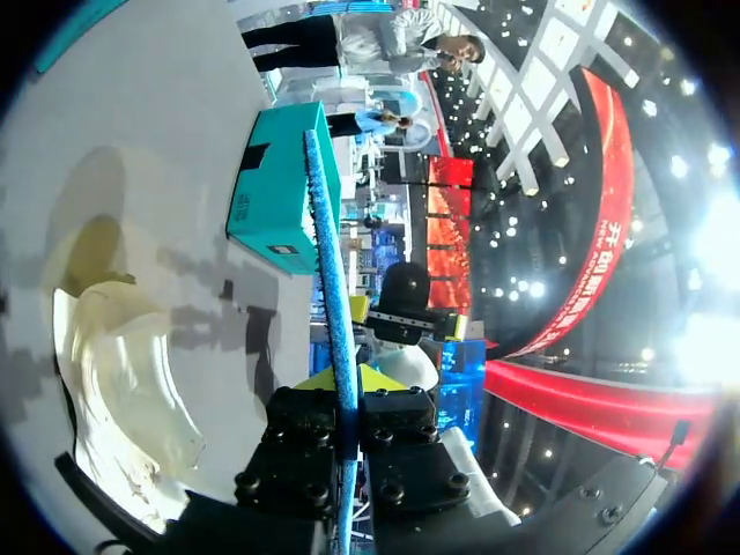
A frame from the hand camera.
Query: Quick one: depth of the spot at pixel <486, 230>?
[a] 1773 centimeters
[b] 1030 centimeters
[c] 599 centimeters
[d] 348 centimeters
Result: c
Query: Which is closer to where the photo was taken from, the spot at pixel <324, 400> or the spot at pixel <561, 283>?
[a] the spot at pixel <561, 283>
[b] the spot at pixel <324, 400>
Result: b
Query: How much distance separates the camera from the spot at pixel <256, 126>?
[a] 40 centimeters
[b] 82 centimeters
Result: a
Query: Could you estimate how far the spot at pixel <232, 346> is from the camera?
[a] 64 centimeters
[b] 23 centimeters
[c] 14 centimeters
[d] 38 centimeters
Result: d
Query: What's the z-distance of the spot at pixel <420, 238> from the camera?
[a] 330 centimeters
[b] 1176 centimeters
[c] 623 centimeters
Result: c
